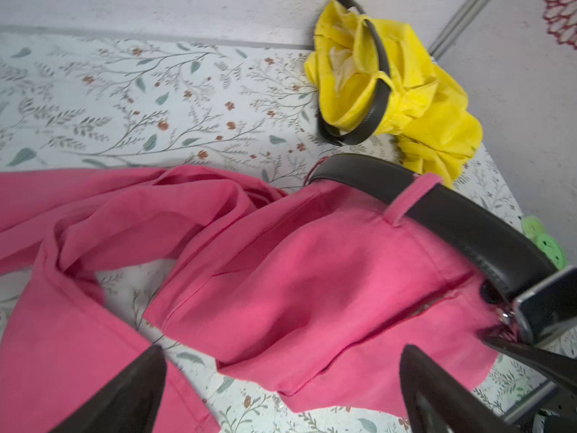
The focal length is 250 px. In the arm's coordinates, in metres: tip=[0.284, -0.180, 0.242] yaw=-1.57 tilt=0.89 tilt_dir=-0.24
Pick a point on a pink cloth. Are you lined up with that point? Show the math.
Pink cloth: at (302, 288)
Where the gripper would land if lowered straight down: (242, 339)
Error right in the image ≈ 0.042 m
Error up in the image ≈ 0.038 m
Image right, in the arm's axes = (cos(yaw), sin(yaw)) = (cos(-1.57), sin(-1.57)) = (0.001, -1.000)
Image up, in the arm's axes = (-sin(yaw), cos(yaw)) = (1.000, 0.001)
Move = error right · image right + error up · image up = 0.042 · (0.001, -1.000) + 0.038 · (1.000, 0.001) = (0.038, -0.042) m
New position = tip + move = (0.284, -0.180) + (0.038, -0.042) = (0.322, -0.222) m
Length of the move = √(0.038² + (-0.042)²) = 0.057 m
Lined up (within 0.02 m)? 0.057 ≥ 0.02, so no
